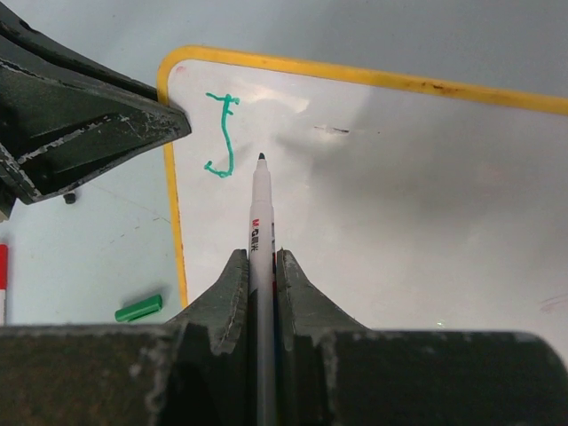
Depth to point (412, 263), please.
A. 30.7 centimetres
B. 21.6 centimetres
Answer: B.
i need the depth for point (444, 92)
A. 25.5 centimetres
B. 39.9 centimetres
C. 62.5 centimetres
D. 16.3 centimetres
Answer: D.
If you measured from the camera, would point (79, 248) or point (269, 118) be closer?
A. point (79, 248)
B. point (269, 118)
Answer: B.
How far away from the viewer does point (243, 311) sit?
A. 3.8 centimetres
B. 5.8 centimetres
C. 8.7 centimetres
D. 13.2 centimetres
Answer: C.
Is point (343, 75) nearer to the camera than point (370, 254), or the other way round?
A. point (370, 254)
B. point (343, 75)
Answer: B.
What distance separates point (343, 75) from point (269, 118)?
A. 4.1 centimetres
B. 6.1 centimetres
Answer: A.
